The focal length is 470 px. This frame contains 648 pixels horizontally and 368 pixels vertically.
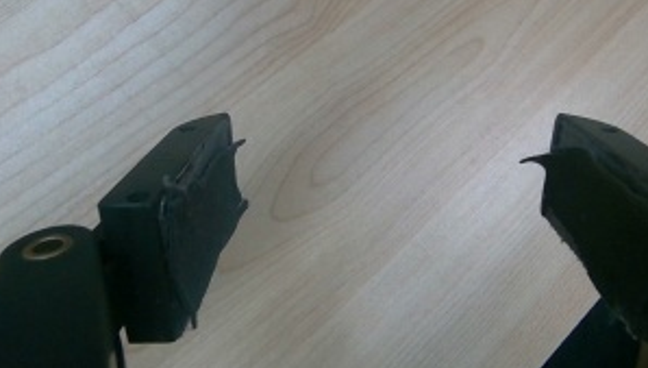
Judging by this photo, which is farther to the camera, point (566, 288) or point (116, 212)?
point (566, 288)

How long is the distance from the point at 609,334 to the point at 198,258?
30.2 centimetres

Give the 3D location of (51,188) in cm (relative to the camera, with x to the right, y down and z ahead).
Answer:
(-10.6, 0.1, 19.1)

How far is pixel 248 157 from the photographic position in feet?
0.657

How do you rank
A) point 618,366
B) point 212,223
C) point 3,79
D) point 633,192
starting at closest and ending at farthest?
point 633,192
point 212,223
point 3,79
point 618,366

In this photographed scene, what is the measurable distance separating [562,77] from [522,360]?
0.438ft

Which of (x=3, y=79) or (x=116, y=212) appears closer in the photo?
(x=116, y=212)

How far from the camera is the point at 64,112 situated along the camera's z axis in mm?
193

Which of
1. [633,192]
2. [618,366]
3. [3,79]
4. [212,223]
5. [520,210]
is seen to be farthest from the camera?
[618,366]

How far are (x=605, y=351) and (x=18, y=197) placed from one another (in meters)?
0.332

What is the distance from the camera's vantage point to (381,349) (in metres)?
0.203

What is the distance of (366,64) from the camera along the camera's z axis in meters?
0.208

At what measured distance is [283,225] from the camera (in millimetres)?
201

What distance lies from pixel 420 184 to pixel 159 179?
145 mm

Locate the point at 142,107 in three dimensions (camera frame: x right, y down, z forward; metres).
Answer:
(-0.074, -0.031, 0.196)

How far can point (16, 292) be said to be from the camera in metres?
0.066

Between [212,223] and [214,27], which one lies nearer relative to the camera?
[212,223]

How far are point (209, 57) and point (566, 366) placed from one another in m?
0.285

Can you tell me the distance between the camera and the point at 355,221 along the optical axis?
20.4 centimetres

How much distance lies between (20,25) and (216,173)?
5.93 inches

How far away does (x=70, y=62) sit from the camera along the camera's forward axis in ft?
0.635

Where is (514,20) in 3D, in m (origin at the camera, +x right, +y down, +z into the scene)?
(0.092, -0.079, 0.218)

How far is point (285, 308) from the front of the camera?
199 millimetres
